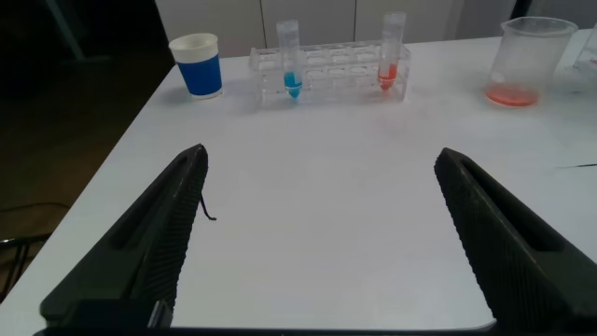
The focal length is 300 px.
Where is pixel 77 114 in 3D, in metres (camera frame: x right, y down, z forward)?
(-1.558, -0.384, 2.163)

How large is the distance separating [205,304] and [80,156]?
1929 millimetres

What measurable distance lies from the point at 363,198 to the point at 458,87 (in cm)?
30.7

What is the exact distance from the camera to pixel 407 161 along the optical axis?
1.197ft

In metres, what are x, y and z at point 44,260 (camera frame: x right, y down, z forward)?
(-0.246, 0.092, 0.295)

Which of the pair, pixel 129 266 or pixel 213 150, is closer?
pixel 129 266

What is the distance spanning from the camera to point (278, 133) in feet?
1.42

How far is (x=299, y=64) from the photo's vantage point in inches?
17.90

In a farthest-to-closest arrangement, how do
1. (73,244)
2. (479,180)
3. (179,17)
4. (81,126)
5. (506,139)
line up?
(81,126) > (179,17) > (506,139) > (73,244) > (479,180)

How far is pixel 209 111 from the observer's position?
0.49 meters

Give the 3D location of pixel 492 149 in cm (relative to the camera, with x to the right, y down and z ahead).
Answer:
(24.7, -2.2, 37.2)

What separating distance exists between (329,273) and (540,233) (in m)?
0.20

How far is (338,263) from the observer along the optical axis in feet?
0.89

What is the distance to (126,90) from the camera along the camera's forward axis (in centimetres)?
240.0

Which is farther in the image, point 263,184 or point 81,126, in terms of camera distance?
point 81,126

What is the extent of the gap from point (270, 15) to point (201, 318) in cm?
127.4

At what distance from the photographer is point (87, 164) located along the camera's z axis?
169.4 cm

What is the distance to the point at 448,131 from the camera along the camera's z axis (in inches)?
16.02

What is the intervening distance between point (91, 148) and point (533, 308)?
2160mm

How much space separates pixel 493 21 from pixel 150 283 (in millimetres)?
1499

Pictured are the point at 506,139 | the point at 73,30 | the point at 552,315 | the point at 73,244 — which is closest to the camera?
the point at 552,315

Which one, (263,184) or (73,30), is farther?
(73,30)

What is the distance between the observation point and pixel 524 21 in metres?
0.42
